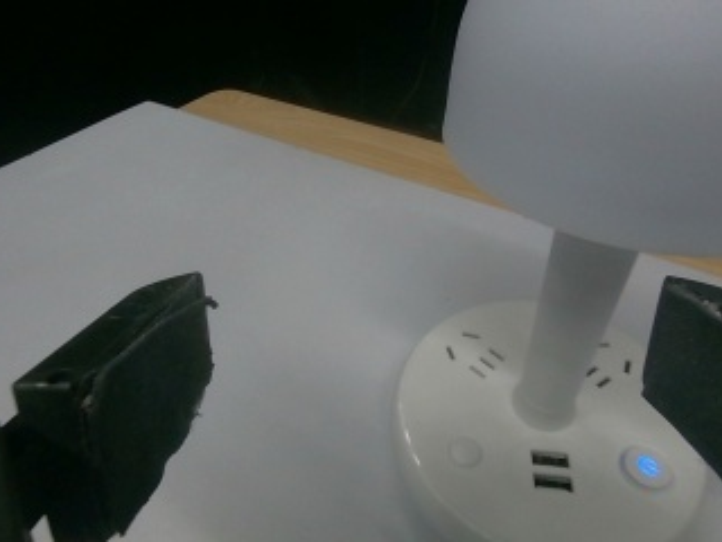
The photo places the spot at (393,473) at a depth of 203 millimetres.
From the spot at (470,84) to the spot at (127,439) it is 92 millimetres.
Taking depth into account, the spot at (556,371) and the spot at (488,439) are 38 millimetres apart.
Measured from the camera, the spot at (127,439) is 67 millimetres away.
Taking the spot at (145,459) as the reference, the spot at (556,371) is farther away by 90 millimetres.
The distance from the camera to the spot at (283,457) minus the distance to the spot at (470,84) comes out to 106 millimetres.
The distance from the camera to the spot at (488,439) is 179 millimetres.
Between the spot at (283,457) and the spot at (393,473), the distance is 48 millimetres.
